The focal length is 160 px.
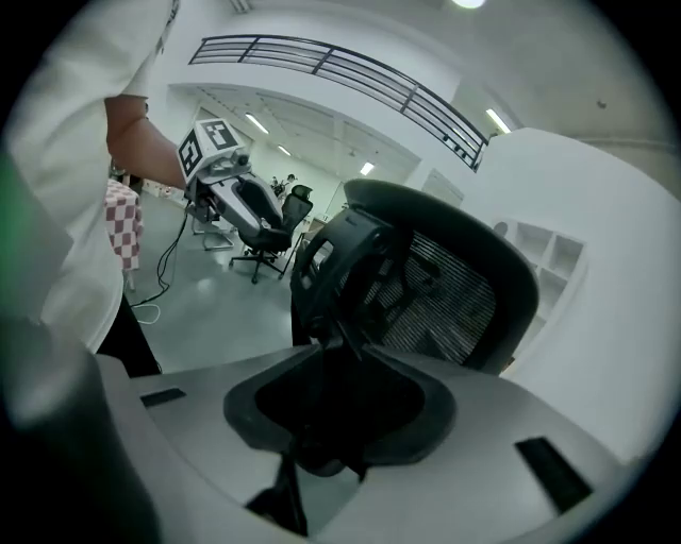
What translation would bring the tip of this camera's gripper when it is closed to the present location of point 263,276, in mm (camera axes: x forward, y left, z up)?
(1768, 960, -73)

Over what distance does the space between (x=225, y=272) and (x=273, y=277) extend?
59.3cm

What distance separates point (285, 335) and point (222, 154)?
55.17 inches

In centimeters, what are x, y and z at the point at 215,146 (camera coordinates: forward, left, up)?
(16.1, 18.0, 17.2)

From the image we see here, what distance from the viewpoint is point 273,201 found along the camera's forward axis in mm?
257

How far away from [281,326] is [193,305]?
0.786m

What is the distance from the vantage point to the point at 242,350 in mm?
983

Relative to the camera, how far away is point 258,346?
1.075 meters

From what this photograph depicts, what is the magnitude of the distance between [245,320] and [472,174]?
3.792m

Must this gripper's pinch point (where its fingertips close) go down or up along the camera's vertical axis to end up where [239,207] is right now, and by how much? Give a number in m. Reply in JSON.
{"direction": "up", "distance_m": 0.135}

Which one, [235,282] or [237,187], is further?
[235,282]

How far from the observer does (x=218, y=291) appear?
1.302 metres

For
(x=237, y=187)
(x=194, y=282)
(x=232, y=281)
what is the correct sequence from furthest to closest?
(x=232, y=281) → (x=194, y=282) → (x=237, y=187)

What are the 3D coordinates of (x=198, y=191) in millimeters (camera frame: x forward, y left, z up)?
(170, 201, 106)

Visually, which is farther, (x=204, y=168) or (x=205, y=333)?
(x=205, y=333)

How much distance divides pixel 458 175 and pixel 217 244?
3.864 metres

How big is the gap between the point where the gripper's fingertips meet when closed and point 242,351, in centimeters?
125.6

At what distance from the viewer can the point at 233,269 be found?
5.563 feet

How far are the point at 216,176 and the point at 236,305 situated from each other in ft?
4.752

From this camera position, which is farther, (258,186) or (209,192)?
(258,186)

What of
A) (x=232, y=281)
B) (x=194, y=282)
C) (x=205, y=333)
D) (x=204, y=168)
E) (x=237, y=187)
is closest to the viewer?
(x=204, y=168)

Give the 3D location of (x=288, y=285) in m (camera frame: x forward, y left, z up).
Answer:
(1.985, 0.670, -0.238)

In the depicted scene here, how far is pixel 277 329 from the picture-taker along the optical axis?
1308 mm

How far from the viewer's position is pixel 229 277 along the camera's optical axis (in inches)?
60.69

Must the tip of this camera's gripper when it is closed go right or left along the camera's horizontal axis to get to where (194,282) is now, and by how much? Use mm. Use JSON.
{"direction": "left", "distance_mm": 1394}

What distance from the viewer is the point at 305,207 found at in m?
1.795

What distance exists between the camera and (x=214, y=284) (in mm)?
1346
